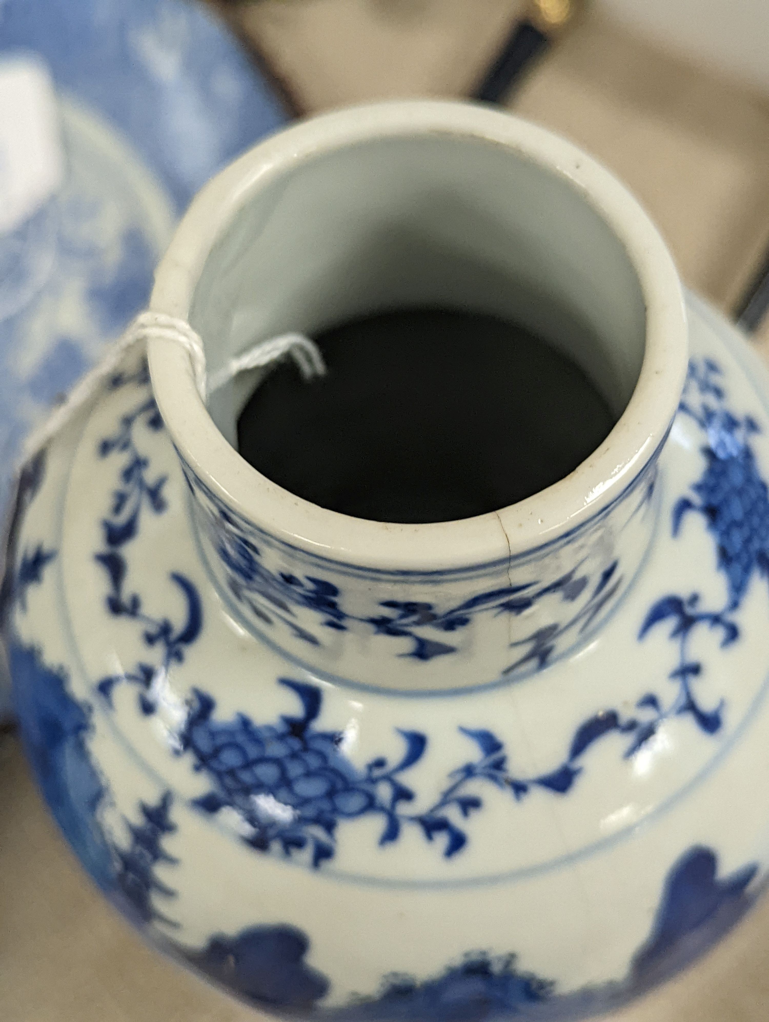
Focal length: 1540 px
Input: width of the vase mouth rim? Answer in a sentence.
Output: From the image, the width of the vase mouth rim is estimated at 93 millimetres.
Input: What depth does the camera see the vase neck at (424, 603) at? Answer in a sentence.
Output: The image puts the vase neck at (424, 603) at a depth of 264 millimetres.
